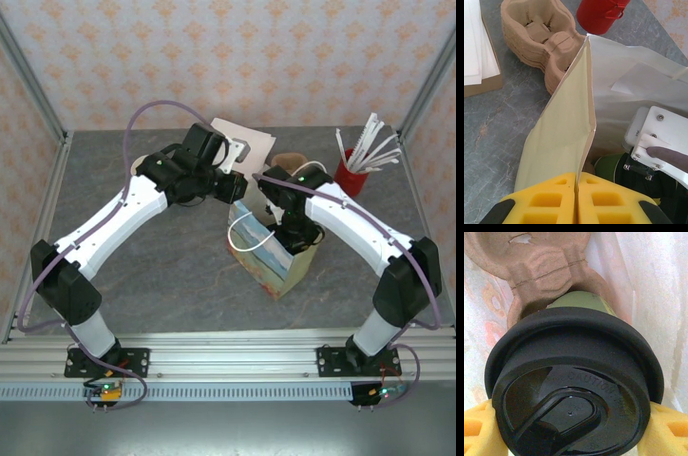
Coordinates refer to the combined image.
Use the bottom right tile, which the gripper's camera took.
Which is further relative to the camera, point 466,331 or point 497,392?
point 466,331

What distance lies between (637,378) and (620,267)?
152 mm

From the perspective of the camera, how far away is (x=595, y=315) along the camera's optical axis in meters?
0.074

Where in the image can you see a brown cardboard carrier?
[546, 261]

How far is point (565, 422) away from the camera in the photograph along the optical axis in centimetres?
8.3

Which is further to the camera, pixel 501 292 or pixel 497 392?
pixel 501 292

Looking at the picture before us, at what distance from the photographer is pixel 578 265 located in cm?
15.7

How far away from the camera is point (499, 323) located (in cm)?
21.6

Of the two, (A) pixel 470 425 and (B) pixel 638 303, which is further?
(B) pixel 638 303

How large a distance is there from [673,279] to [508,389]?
7.76 inches

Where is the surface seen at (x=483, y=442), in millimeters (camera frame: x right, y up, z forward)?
(-30, -32, 59)

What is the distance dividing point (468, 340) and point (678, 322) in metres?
0.257

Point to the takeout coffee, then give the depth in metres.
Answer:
(573,405), 0.078 metres

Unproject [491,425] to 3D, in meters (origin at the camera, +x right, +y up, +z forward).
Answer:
(-0.032, -0.031, 0.069)

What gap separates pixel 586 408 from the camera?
0.258 ft

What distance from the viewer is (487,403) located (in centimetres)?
8.1

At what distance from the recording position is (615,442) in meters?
0.085

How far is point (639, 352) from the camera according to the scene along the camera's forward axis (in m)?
0.079

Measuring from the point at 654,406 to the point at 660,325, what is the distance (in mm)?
159
